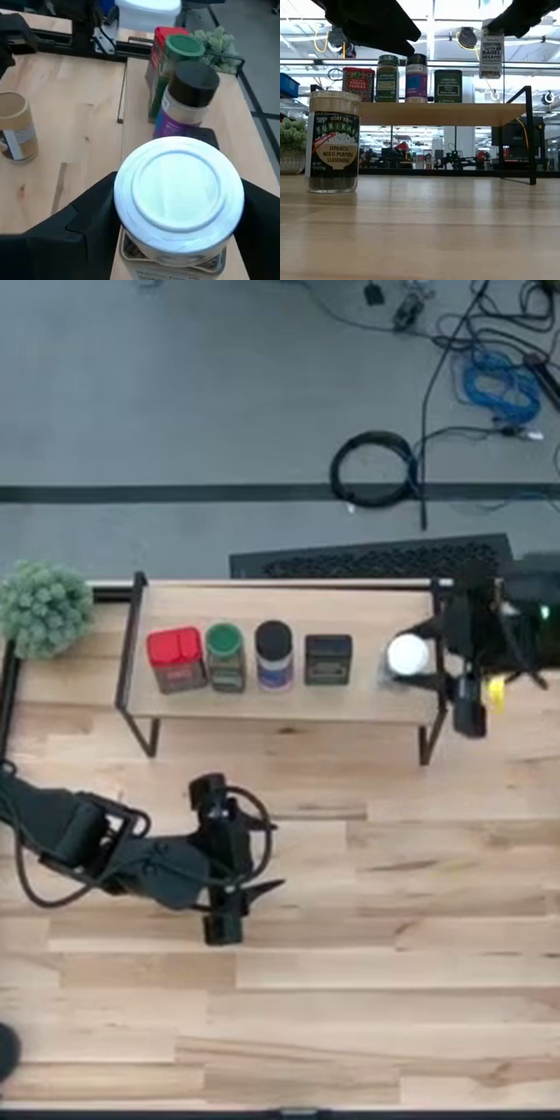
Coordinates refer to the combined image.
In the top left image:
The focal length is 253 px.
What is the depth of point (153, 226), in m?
0.077
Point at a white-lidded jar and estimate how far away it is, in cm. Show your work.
Position in the image: (179, 197)
Endpoints: (125, 227), (236, 172)
Span in the image = sqrt((236 - 125)^2 + (227 - 172)^2) = 124 px
Real span ≈ 4.3 cm
Depth = focal length * real span / span in the image = 253 * 4.3 / 124 = 8.8 cm
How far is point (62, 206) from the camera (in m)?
0.391
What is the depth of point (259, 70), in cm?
257.7
